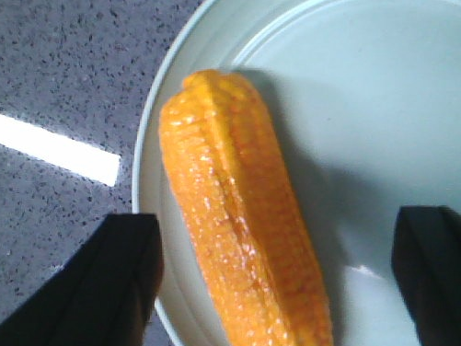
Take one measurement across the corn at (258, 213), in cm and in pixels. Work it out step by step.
Real size ≈ 4.2 cm
Edge pixels: (191, 236), (296, 201)
Size in the image = √((296 - 191)² + (236 - 201)²) = 111 px
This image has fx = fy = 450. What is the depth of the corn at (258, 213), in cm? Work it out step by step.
Depth = focal length × real size / size in the image = 450 × 4.2 / 111 = 17.0 cm
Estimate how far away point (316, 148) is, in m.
0.19
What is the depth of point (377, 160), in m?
0.18
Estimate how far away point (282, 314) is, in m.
0.15
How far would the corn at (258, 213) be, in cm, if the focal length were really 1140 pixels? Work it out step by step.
Depth = focal length × real size / size in the image = 1140 × 4.2 / 111 = 43.1 cm
